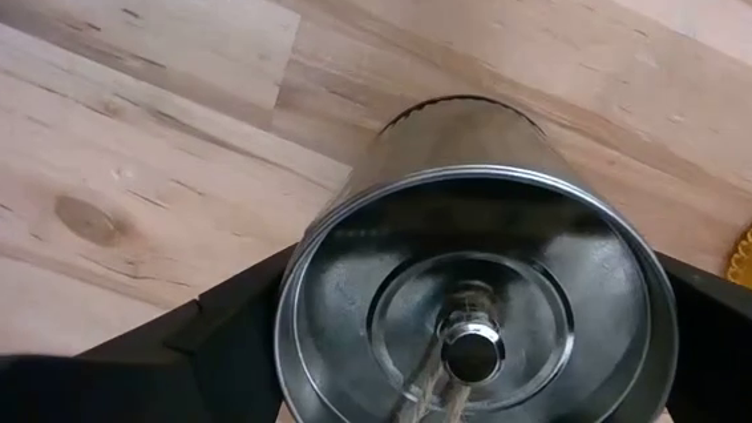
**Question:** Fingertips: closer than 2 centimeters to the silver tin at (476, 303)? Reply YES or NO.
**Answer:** NO

